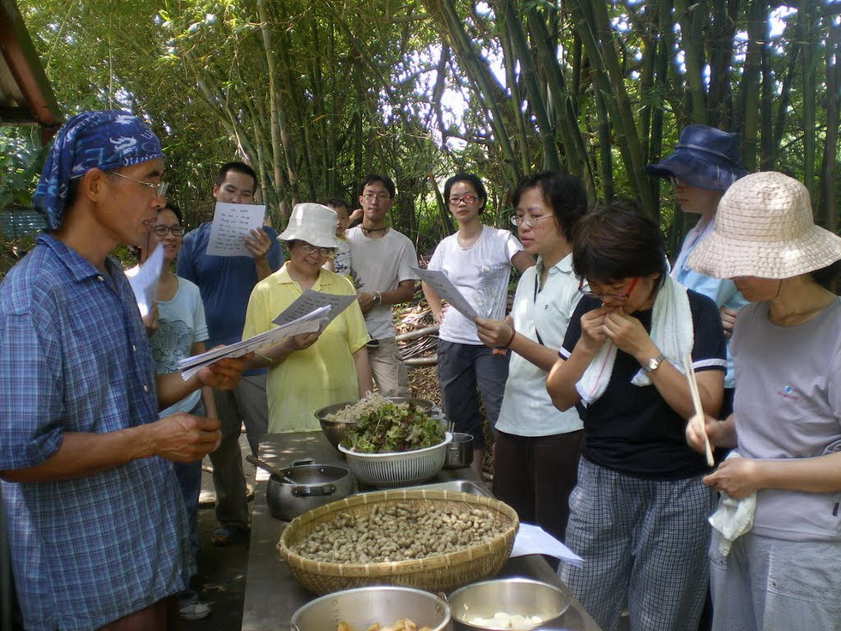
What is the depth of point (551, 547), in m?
1.82
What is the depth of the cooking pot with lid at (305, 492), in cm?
208.2
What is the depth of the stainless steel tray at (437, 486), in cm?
214.1
